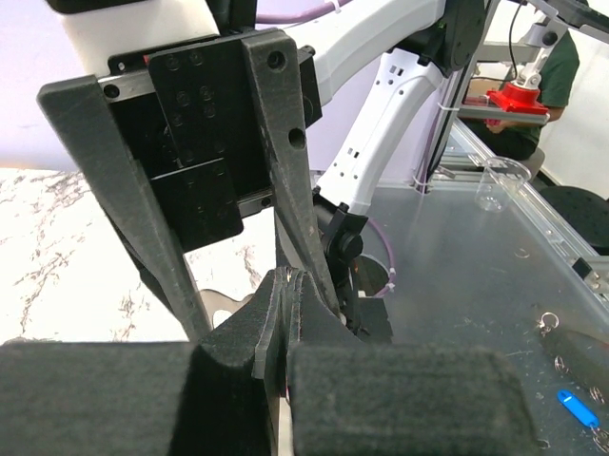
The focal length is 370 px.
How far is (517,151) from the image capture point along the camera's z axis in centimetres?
134.1

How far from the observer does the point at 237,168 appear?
17.3 cm

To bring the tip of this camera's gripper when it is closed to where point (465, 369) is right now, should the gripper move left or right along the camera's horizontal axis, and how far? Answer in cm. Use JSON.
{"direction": "right", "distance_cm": 2.1}

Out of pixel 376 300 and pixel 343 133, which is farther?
pixel 343 133

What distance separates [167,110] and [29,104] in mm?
697

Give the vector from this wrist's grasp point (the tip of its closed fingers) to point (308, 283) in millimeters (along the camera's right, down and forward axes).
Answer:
(7, -2, -23)

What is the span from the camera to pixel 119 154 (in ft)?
0.456

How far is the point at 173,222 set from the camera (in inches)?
6.57

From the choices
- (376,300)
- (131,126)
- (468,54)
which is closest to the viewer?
(131,126)

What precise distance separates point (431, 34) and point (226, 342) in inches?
16.10

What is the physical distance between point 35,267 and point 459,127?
3.609 feet

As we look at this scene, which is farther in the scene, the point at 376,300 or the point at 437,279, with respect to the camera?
the point at 437,279

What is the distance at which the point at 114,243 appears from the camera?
58.3 centimetres

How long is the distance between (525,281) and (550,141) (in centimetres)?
229.4

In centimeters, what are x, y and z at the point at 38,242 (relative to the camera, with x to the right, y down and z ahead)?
(-41.1, 1.5, 56.3)

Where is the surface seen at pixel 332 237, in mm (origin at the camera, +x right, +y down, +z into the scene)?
(31, 5, 465)

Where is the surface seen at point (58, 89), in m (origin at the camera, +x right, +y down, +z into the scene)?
(-0.084, -0.048, 0.124)

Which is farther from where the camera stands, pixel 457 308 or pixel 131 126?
pixel 457 308

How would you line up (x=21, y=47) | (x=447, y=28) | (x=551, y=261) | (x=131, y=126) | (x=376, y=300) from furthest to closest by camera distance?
(x=551, y=261) → (x=21, y=47) → (x=376, y=300) → (x=447, y=28) → (x=131, y=126)

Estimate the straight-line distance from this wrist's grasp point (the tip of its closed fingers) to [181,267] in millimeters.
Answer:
44

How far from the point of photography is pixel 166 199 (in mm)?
161

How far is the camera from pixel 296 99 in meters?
0.157

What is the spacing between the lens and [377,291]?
0.575 metres

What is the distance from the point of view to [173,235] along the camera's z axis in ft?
0.524

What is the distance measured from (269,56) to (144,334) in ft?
1.389

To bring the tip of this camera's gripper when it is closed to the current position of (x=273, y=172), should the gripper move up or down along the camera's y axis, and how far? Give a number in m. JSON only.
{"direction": "up", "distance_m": 0.045}

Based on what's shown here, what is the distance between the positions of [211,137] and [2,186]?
70.3 cm
